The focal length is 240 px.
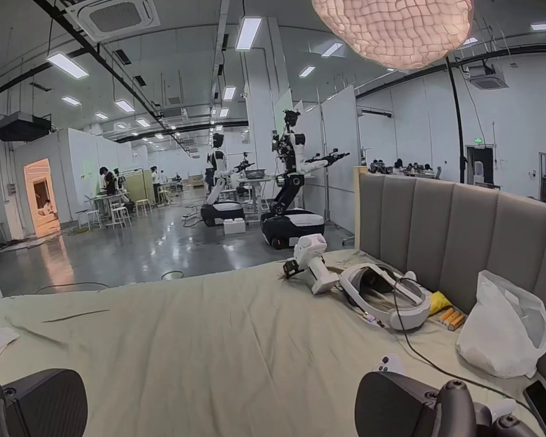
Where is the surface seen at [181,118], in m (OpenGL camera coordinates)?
(-2.712, 3.215, -6.899)

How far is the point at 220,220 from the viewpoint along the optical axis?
3810 mm

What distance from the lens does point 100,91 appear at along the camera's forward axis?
5.28 meters

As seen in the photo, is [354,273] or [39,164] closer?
[354,273]

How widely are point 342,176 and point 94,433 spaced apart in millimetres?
3180

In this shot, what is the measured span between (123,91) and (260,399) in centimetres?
786.6

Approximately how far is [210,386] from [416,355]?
46.0 cm

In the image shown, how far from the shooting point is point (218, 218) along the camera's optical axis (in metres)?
3.81

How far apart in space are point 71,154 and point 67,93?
191.2cm

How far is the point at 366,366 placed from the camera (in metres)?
0.43

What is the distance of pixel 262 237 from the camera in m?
3.15

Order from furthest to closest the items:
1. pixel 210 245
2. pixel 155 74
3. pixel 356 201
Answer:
pixel 155 74, pixel 210 245, pixel 356 201

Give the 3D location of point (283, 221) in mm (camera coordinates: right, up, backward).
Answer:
(112, -30, -2577)

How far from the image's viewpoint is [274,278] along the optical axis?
2.875 ft

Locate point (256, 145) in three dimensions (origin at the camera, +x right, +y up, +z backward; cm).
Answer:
(-35.1, 177.5, -576.1)

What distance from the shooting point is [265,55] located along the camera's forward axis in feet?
17.83

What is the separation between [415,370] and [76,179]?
741.6 centimetres

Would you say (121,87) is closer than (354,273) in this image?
No

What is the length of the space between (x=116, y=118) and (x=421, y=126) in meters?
9.42

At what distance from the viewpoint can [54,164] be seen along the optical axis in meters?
4.77

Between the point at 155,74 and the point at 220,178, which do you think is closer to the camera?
the point at 220,178

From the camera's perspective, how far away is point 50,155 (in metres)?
4.67

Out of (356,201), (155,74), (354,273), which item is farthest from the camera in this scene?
(155,74)
